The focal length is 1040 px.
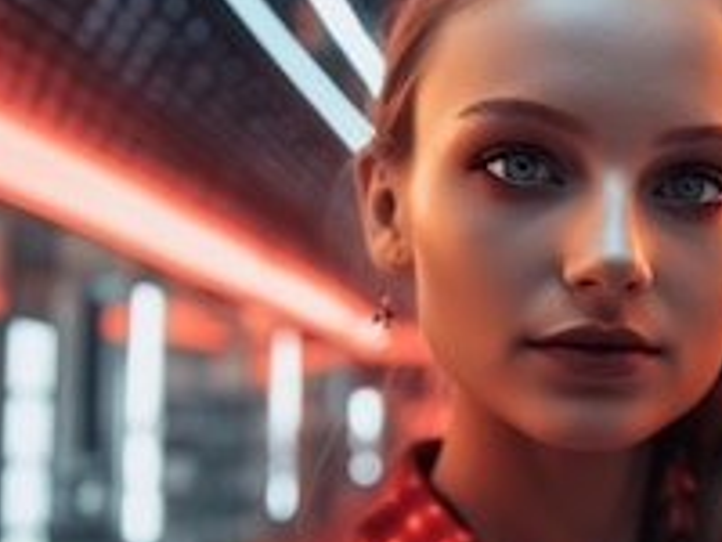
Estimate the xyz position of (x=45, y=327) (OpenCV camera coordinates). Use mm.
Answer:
(-1681, 335, 6263)

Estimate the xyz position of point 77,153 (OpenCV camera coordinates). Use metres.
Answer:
(-0.73, -0.31, 3.10)

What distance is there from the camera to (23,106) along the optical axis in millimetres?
2757

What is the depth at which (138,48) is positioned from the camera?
227 centimetres

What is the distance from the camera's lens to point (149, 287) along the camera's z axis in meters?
7.34

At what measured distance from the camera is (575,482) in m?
0.77

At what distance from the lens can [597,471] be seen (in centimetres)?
77

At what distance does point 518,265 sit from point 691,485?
0.30m

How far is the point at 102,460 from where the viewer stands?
275 inches

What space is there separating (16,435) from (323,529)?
5.38 metres

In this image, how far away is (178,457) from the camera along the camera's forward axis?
778 cm

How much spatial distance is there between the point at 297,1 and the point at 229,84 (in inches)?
24.4

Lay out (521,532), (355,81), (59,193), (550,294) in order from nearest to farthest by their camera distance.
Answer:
(550,294) → (521,532) → (355,81) → (59,193)

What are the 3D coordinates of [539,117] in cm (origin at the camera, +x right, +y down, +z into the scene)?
(11, -10, 66)

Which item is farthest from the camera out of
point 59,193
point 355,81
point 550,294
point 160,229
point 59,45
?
point 160,229

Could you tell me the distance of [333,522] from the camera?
894 millimetres

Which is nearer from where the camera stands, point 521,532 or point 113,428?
point 521,532

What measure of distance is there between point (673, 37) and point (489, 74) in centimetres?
12

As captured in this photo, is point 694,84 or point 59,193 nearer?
point 694,84

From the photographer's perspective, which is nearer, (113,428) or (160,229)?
(160,229)

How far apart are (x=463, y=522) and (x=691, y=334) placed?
23cm

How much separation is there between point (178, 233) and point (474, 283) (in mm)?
3356

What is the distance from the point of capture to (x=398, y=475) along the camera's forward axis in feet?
2.61
